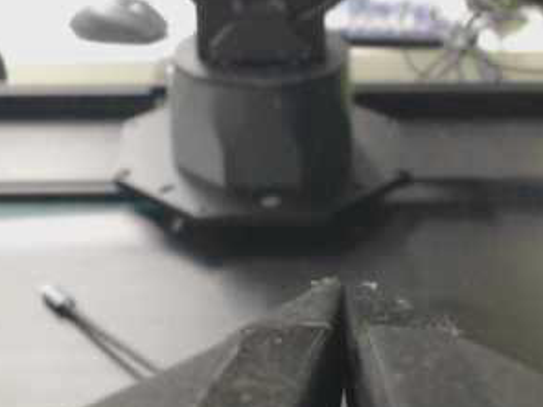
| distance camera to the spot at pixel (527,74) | 1139 millimetres |
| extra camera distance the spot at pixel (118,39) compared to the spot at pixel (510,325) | 739 millimetres |
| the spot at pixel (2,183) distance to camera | 746 millimetres |
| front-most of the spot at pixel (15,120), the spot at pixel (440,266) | The spot at pixel (440,266) |
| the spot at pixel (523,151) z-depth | 791 millimetres |
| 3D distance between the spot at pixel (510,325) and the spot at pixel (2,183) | 327 millimetres |
